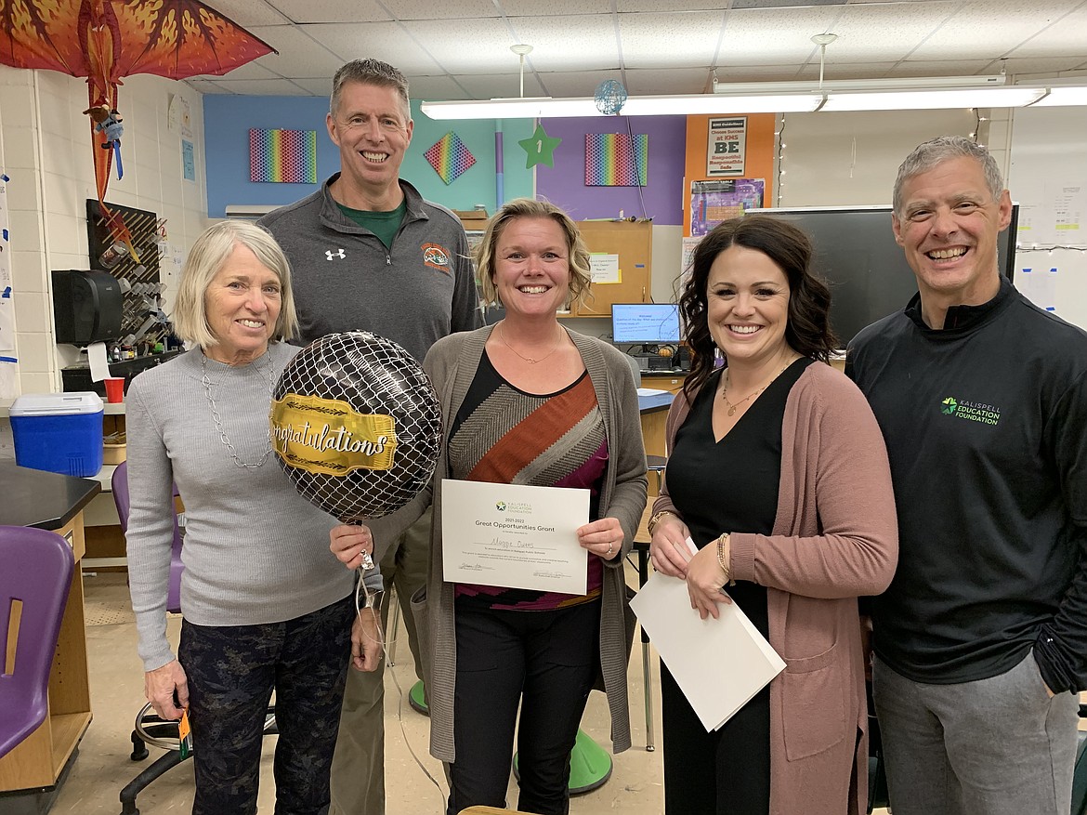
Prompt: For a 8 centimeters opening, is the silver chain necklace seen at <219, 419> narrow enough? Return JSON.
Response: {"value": false}

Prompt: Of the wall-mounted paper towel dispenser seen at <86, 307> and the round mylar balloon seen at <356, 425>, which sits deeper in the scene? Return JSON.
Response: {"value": "wall-mounted paper towel dispenser"}

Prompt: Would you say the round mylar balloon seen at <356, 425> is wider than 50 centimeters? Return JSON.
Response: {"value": false}

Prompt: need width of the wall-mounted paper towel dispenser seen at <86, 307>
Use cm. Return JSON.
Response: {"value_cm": 33}

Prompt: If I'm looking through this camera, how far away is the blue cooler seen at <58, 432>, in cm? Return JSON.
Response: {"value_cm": 413}

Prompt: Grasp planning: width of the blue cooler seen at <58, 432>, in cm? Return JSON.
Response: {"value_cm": 39}

